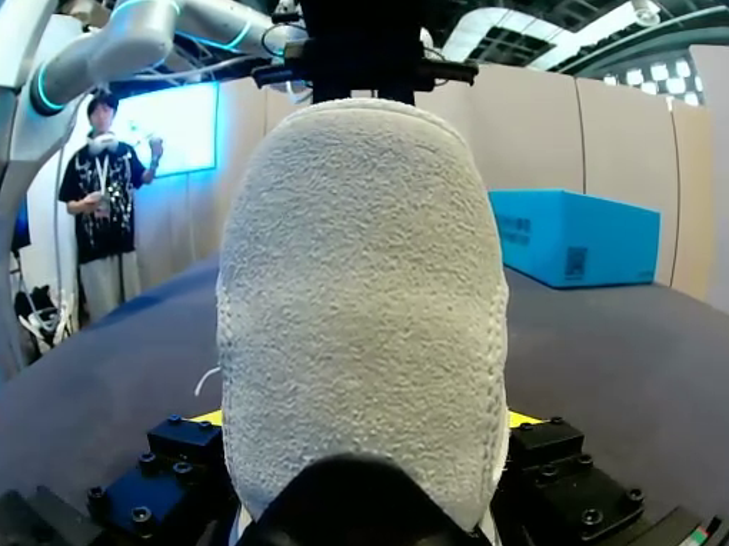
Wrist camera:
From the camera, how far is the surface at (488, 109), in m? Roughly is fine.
Approximately 1.62 m.
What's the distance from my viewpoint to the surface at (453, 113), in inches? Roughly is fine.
Approximately 65 in.
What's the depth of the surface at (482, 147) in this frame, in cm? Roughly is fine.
Looks like 169 cm.
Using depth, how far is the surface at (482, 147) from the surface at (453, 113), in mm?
Roughly 282 mm in a straight line.
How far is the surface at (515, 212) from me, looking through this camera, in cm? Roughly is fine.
47 cm.
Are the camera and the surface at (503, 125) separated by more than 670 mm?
yes
